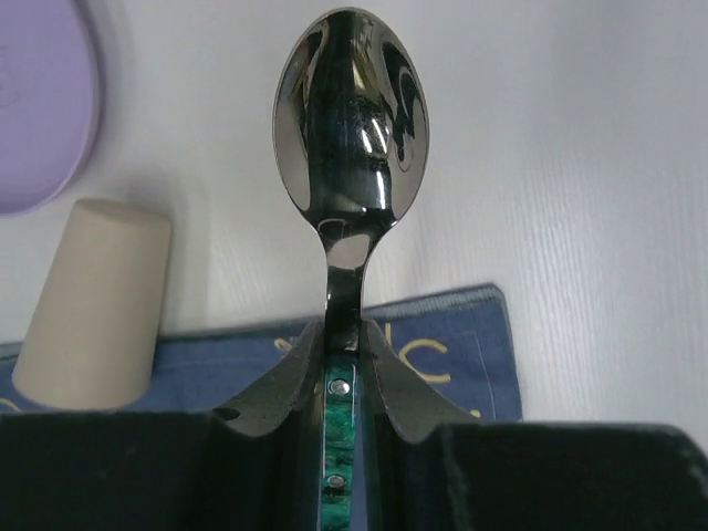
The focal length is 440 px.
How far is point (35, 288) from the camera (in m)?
0.36
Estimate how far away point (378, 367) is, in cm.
10.0
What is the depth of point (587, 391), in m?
0.29
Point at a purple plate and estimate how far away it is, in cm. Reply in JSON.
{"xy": [48, 60], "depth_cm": 30.4}
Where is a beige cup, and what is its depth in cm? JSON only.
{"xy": [84, 358], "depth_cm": 27.6}
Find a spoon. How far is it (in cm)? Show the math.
Position in the image: (350, 115)
Endpoints: (289, 193), (423, 166)
Apparent size = sqrt((423 - 289)**2 + (193 - 166)**2) = 137 px
Actual size ~ 3.8 cm
Distance from the camera = focal length * actual size / apparent size = 440 * 3.8 / 137 = 12.2 cm
